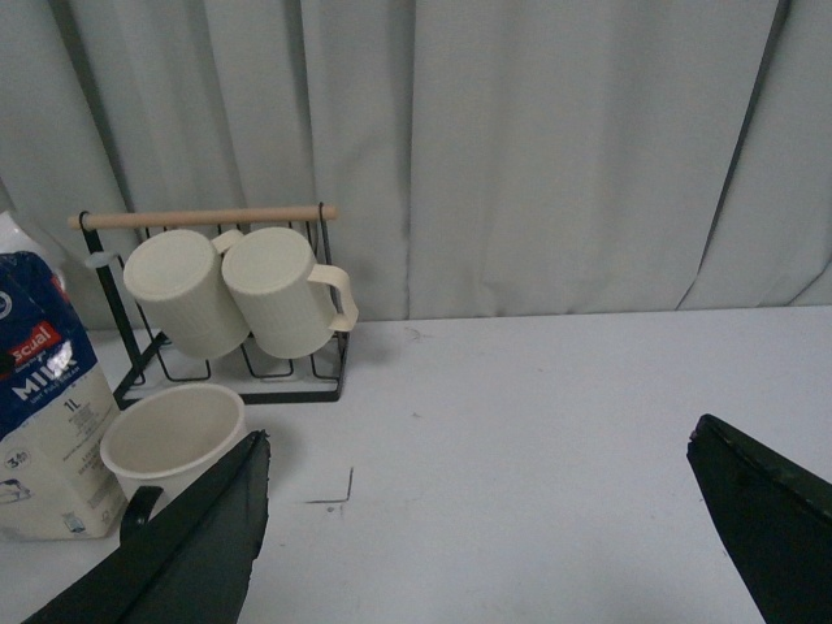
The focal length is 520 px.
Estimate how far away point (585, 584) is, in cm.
34.6
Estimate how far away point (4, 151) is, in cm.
49.2
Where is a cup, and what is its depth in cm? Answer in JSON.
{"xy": [172, 272], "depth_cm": 41.4}
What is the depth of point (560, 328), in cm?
61.9
